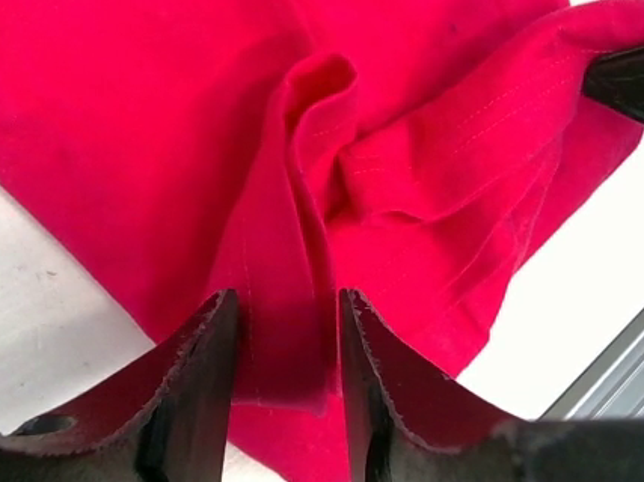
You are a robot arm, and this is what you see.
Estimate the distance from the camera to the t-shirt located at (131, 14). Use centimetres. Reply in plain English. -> Looking through the camera, the t-shirt located at (131, 14) is about 16.0cm away.
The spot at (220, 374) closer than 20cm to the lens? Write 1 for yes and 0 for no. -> 1
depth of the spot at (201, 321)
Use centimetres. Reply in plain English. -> From where the picture was taken, the spot at (201, 321) is about 11.8cm away.
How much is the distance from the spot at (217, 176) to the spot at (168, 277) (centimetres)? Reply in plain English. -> The direct distance between the spot at (217, 176) and the spot at (168, 277) works out to 3.5cm.
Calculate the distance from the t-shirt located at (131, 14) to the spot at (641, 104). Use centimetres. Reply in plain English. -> The 3D distance between the t-shirt located at (131, 14) and the spot at (641, 104) comes to 16.3cm.
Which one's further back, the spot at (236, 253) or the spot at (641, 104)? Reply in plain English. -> From the camera's viewpoint, the farther of the spot at (236, 253) and the spot at (641, 104) is the spot at (641, 104).
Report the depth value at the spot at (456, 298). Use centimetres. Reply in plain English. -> In this image, the depth of the spot at (456, 298) is roughly 20.4cm.
